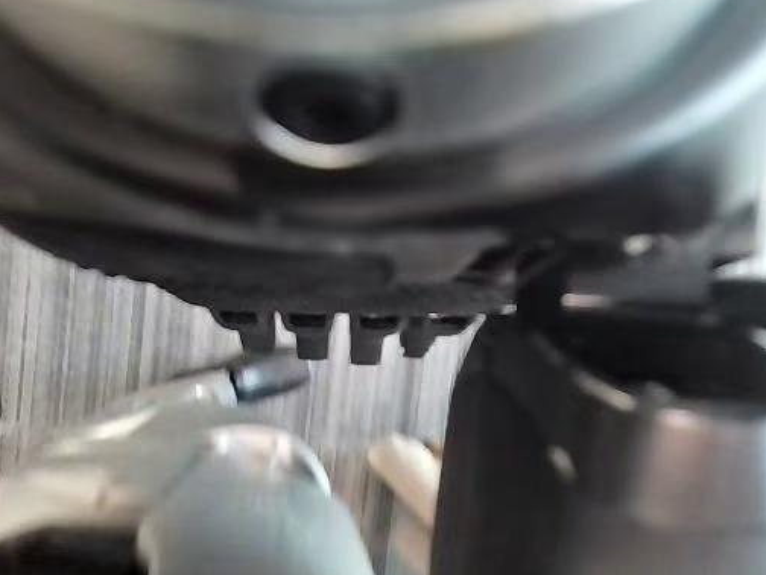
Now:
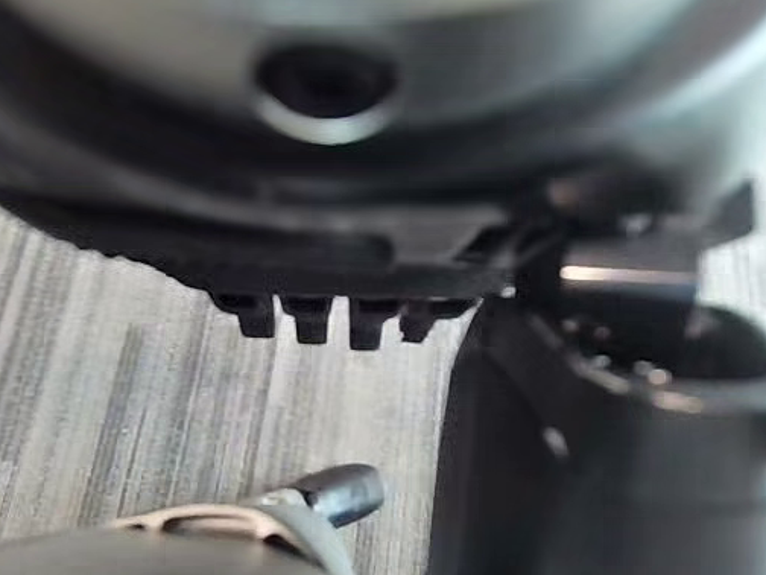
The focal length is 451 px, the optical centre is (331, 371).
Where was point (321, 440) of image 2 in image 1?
hidden
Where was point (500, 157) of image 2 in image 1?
moved
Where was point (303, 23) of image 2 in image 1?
moved
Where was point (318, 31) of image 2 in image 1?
moved
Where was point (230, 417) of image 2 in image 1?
hidden
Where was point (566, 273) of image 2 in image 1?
moved
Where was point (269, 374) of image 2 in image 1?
hidden
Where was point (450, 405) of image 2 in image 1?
on the gripper
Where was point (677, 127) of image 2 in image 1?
moved
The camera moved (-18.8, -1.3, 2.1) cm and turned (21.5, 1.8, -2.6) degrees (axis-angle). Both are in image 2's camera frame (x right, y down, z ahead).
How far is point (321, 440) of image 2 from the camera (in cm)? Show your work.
In image 1: hidden, so can't triangulate
Depth by eye ~ 59.9 cm
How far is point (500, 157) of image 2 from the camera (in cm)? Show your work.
In image 1: it moved, so can't triangulate
Depth by eye ~ 4.7 cm
